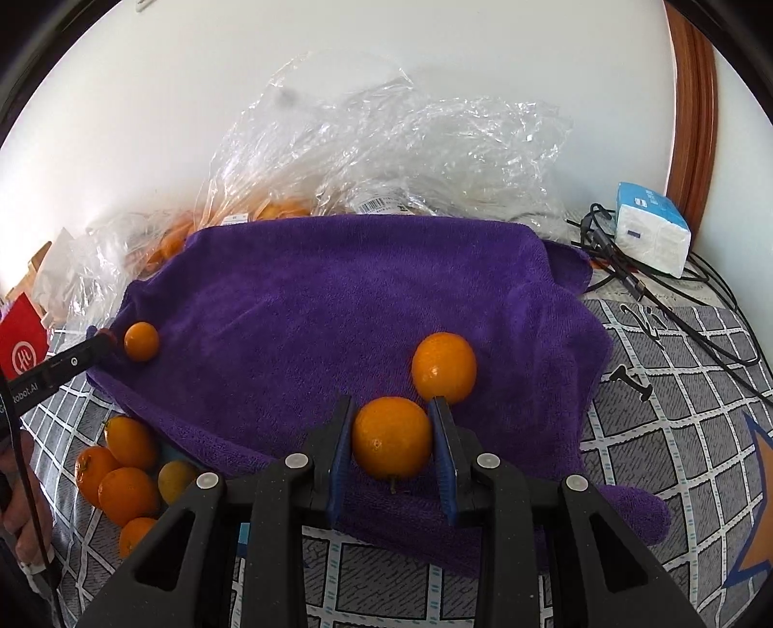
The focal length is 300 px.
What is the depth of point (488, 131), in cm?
22.6
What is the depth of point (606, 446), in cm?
11.2
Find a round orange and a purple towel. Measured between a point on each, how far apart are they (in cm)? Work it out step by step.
Round orange: at (444, 367), depth ≈ 13.0 cm
Purple towel: at (280, 317), depth ≈ 20.1 cm
Gap across the image ≈ 10.6 cm
Depth gap = 20.1 - 13.0 = 7.1 cm
Distance = √(gap across the image² + depth gap²) = √(10.6² + 7.1²) = 12.8 cm
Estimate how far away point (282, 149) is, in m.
0.292
